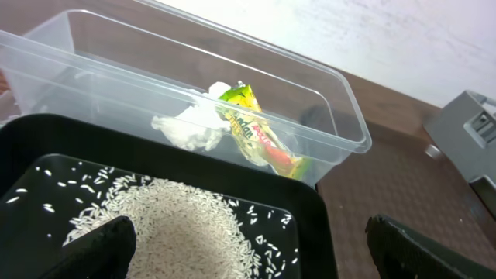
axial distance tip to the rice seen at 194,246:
7.9 cm
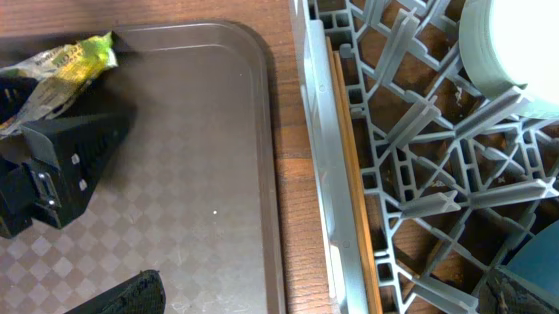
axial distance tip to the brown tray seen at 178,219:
14.4 cm
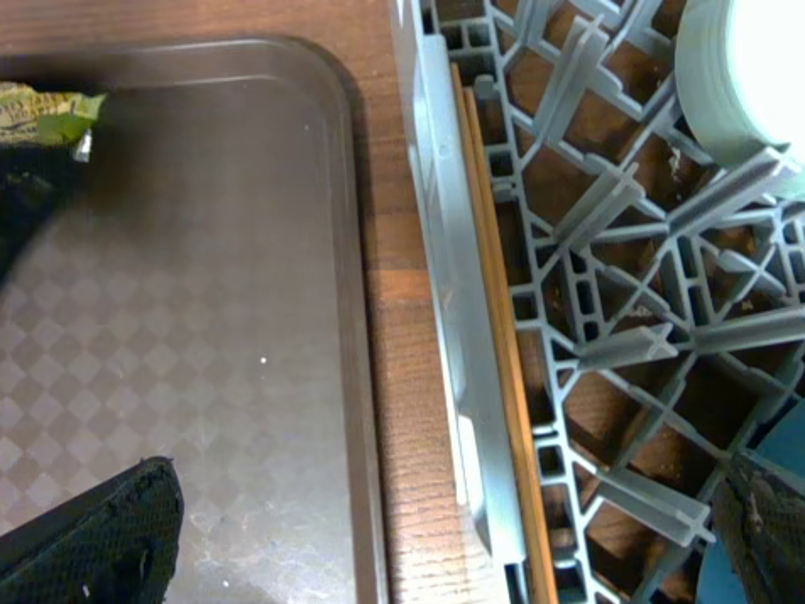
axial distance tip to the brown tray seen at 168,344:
15.0 cm
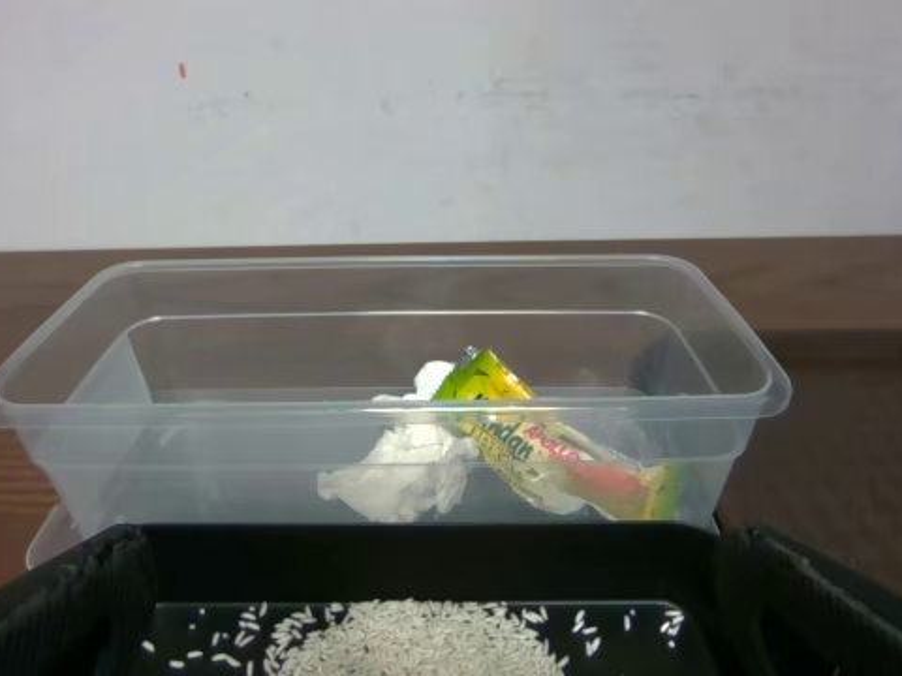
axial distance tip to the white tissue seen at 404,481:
12.7 cm
